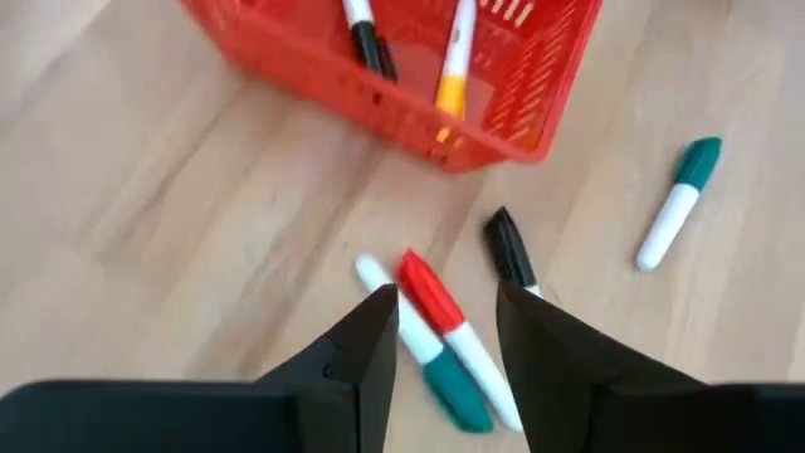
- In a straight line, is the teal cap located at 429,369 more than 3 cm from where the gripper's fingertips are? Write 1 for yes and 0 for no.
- 1
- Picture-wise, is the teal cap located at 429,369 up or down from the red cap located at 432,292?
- Down.
